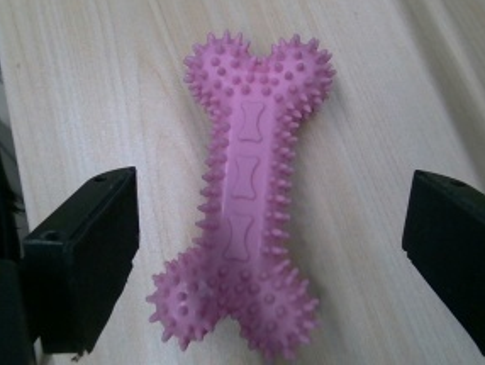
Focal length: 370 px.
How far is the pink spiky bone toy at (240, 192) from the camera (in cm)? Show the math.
Physical size ~ 9.3 cm
Endpoints: (230, 314), (253, 56)
Size in the image = sqrt((253 - 230)**2 + (314 - 56)**2) = 259 px
Distance from the camera = focal length * physical size / size in the image = 370 * 9.3 / 259 = 13.3 cm
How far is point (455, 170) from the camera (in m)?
0.150
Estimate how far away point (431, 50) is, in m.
0.162
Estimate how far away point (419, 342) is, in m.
0.137
